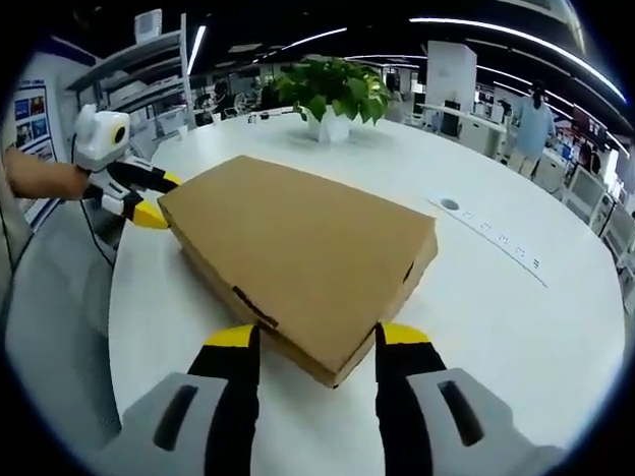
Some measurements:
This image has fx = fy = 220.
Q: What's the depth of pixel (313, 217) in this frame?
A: 17.1 centimeters
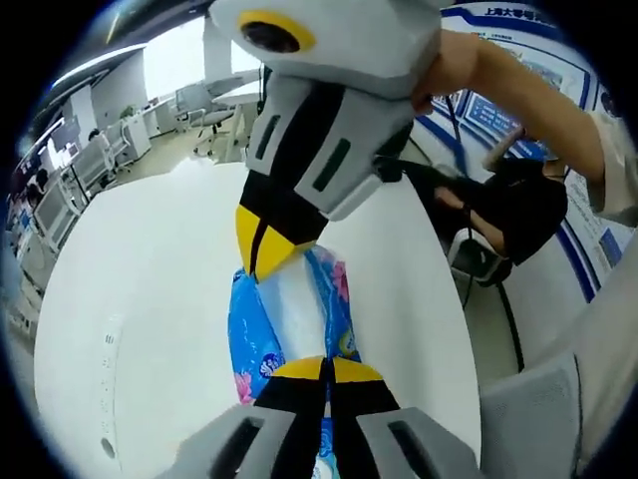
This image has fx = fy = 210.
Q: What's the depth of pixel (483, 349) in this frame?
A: 98.7 centimeters
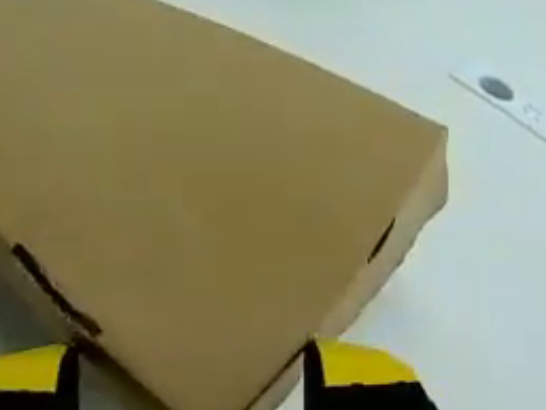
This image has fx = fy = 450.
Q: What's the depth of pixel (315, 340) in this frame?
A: 11.2 centimeters
